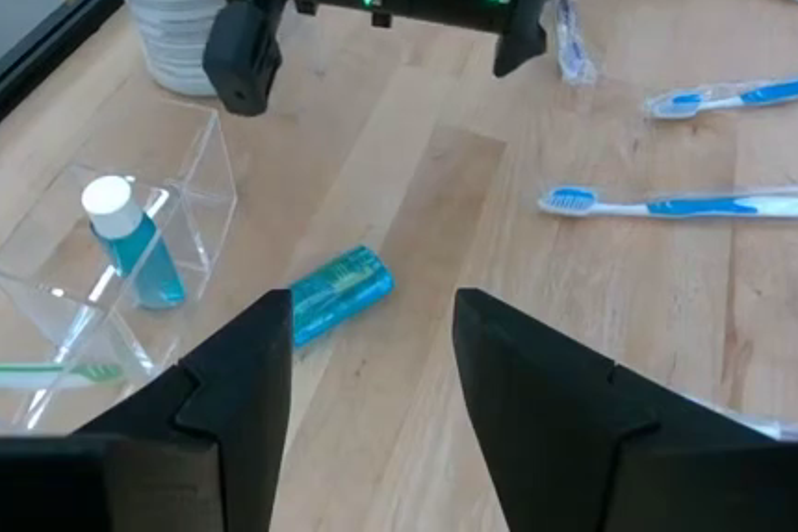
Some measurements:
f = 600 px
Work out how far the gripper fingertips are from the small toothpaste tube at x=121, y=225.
Roughly 189 mm
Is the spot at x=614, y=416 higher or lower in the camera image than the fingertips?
Lower
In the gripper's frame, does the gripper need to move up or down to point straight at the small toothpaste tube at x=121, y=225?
Down
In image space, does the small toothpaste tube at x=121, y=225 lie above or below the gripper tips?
Above
